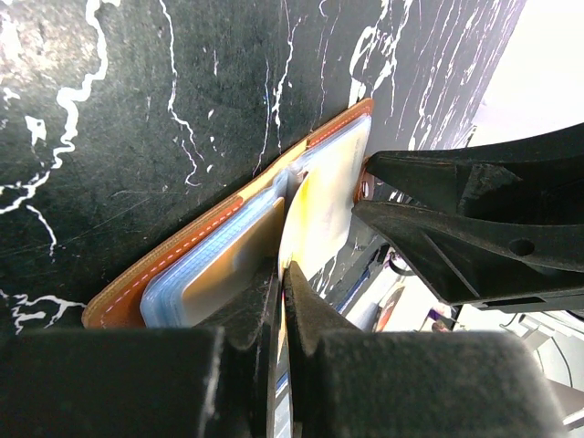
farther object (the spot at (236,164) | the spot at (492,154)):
spot at (492,154)
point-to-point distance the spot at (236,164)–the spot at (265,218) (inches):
0.9
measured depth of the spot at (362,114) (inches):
7.0
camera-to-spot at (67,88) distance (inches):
2.5
